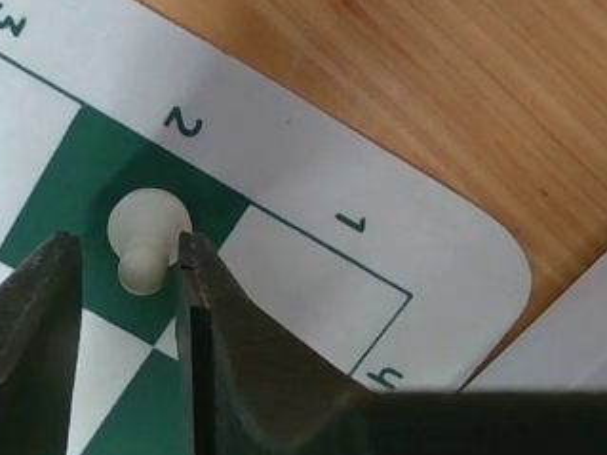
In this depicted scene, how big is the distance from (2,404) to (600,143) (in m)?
0.122

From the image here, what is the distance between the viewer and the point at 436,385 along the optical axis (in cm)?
18.2

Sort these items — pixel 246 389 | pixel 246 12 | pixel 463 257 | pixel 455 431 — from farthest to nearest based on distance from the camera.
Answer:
pixel 463 257 > pixel 246 12 > pixel 246 389 > pixel 455 431

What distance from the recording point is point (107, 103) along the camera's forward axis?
14.6cm

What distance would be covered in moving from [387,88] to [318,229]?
0.030 m

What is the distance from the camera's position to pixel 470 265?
167mm

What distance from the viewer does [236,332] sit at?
0.314 feet

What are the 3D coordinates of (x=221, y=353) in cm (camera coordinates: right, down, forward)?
(-0.9, 1.3, 9.0)

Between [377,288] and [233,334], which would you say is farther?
[377,288]

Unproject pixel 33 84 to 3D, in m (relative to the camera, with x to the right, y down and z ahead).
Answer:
(-0.049, -0.026, 0.143)

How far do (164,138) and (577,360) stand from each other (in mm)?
84

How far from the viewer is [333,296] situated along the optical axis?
0.167 metres

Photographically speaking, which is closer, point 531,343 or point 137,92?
point 137,92

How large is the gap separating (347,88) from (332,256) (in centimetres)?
3.3

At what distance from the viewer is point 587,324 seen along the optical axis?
16.2 cm

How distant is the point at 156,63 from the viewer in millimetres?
144

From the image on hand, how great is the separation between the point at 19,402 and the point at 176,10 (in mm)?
80

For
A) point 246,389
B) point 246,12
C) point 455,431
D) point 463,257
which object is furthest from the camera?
point 463,257

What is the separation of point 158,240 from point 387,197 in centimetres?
4.4

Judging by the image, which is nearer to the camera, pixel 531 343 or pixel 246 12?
pixel 246 12

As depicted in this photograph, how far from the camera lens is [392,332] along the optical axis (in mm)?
172

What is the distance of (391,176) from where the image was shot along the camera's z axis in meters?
0.158

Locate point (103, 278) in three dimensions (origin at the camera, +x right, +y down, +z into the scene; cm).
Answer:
(-4.0, 1.0, 16.0)
